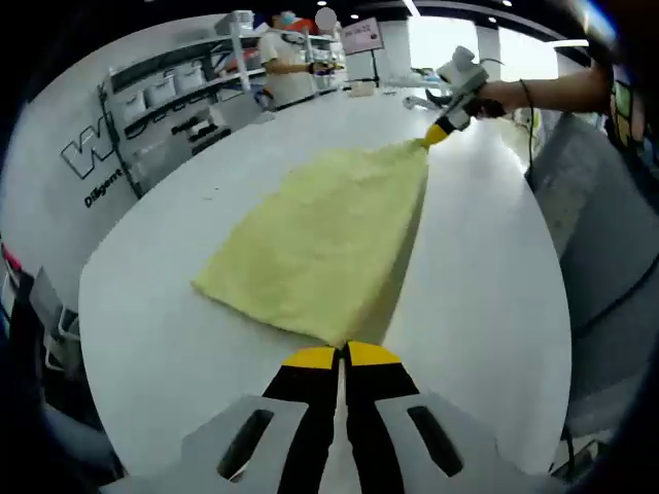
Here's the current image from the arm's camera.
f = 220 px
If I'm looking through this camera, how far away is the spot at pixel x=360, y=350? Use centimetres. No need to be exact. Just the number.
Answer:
10
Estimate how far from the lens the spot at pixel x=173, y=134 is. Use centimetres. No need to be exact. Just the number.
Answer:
182
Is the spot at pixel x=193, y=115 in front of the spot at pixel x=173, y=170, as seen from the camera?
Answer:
No.
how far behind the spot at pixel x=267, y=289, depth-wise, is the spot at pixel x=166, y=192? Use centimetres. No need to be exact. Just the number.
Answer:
35
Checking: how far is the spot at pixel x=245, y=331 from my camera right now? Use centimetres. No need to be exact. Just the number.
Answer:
17
